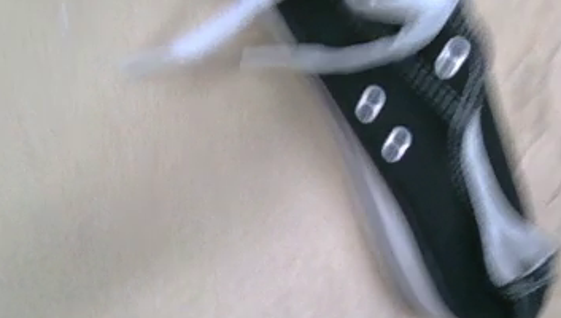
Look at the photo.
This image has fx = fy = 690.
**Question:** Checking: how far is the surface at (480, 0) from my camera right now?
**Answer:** 312 millimeters.

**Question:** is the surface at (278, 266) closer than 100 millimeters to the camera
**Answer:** No.

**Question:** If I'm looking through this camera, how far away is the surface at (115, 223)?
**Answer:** 243 millimeters.

